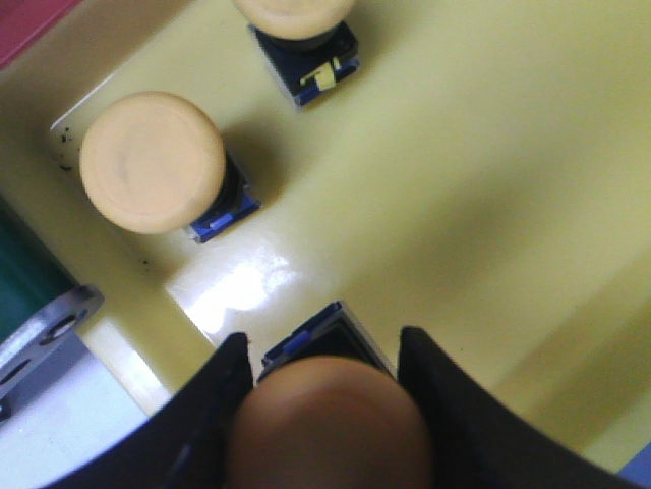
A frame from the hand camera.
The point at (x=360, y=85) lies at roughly 212 mm from the camera.
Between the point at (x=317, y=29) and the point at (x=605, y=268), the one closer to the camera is the point at (x=317, y=29).
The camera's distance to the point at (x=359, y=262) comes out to 209 mm.
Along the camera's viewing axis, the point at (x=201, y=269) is 209 mm out.
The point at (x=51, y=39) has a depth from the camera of 186 mm.
